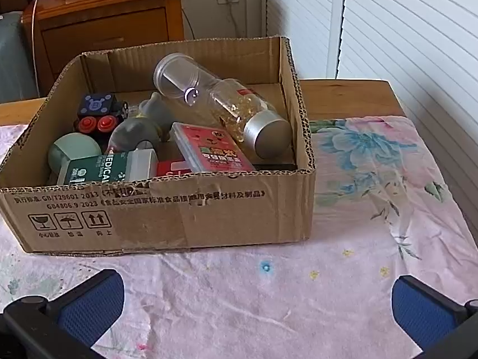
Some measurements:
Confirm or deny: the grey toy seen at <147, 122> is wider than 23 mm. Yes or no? yes
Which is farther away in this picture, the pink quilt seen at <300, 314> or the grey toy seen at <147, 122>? the grey toy
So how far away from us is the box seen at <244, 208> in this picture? 303 mm
